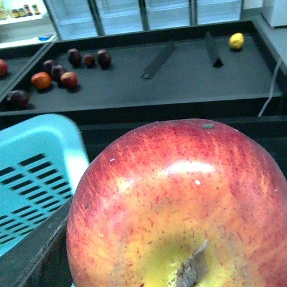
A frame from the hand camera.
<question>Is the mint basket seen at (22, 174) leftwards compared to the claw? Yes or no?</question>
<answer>yes</answer>
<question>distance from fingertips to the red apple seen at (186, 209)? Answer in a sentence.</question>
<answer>The red apple seen at (186, 209) is located 4.6 cm from the end effector's fingertips.</answer>
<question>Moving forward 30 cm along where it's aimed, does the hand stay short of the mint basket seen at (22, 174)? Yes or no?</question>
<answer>no</answer>
